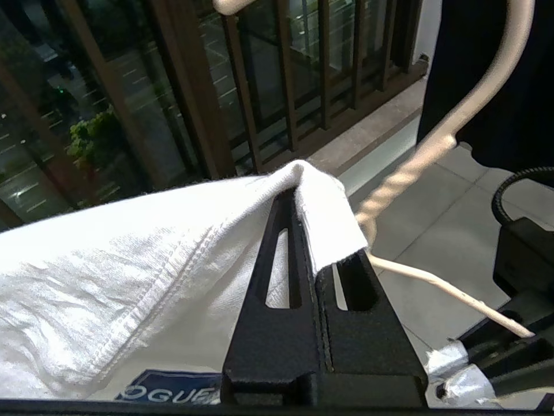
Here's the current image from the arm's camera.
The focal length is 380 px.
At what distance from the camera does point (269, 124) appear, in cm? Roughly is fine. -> Close to 100 cm.
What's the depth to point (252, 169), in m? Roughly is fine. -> It's 1.03 m away.
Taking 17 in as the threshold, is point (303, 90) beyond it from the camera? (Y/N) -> Y
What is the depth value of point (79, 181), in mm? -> 735 mm or so.
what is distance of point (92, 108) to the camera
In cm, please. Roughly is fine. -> Maybe 69 cm.
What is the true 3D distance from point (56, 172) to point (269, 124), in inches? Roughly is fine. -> 20 in or so.
